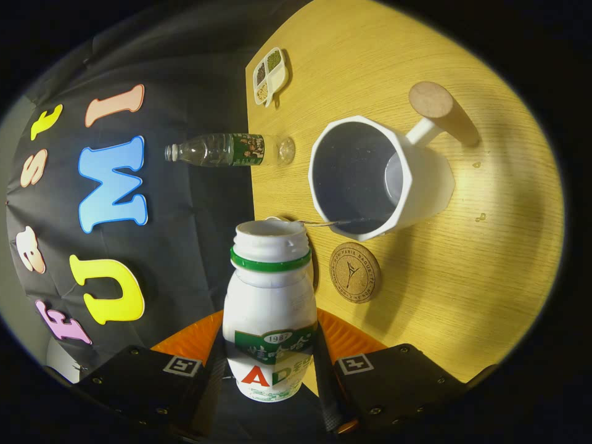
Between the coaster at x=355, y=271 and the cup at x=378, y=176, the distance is 129 mm.
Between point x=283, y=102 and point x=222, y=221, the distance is 444 mm.
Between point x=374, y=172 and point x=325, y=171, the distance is 54 mm.
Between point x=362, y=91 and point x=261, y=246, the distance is 230 mm.
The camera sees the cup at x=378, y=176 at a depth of 158 mm.
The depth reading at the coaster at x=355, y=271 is 225 mm.
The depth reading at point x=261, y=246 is 88 mm.
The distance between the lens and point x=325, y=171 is 129 mm.
